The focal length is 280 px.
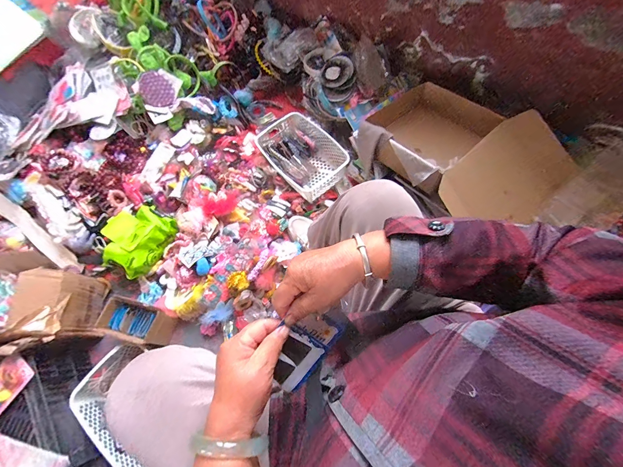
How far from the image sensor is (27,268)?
65.0 centimetres

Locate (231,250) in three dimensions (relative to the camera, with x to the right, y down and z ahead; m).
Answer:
(-0.227, 0.047, 0.806)

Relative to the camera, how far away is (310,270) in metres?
0.30

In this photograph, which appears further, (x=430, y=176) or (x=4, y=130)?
(x=4, y=130)

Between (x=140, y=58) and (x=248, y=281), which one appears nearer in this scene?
(x=248, y=281)

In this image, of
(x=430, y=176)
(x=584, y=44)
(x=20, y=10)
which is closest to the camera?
(x=430, y=176)

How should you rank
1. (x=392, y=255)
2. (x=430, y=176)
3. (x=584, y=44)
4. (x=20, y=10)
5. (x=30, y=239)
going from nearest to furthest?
1. (x=392, y=255)
2. (x=430, y=176)
3. (x=584, y=44)
4. (x=30, y=239)
5. (x=20, y=10)

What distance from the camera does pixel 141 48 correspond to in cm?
89.3

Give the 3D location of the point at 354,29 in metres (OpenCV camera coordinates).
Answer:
(0.167, -0.793, 1.106)

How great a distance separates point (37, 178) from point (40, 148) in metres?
0.10

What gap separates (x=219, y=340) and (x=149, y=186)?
1.769 ft

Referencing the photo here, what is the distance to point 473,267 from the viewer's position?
288 millimetres

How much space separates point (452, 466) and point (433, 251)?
0.18m

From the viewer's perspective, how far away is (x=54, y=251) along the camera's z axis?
90.0 cm

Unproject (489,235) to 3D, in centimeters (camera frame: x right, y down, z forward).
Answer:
(18.5, 0.2, 29.5)

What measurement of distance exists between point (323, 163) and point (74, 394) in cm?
94.5

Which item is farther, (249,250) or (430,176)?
(249,250)

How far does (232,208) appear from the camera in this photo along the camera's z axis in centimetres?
88.1

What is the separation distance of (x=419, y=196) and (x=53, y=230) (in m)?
1.10

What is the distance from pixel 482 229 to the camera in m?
0.30

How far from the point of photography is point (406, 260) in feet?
0.96

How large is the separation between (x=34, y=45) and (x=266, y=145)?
950 millimetres

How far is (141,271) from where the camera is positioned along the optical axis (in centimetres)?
82.0
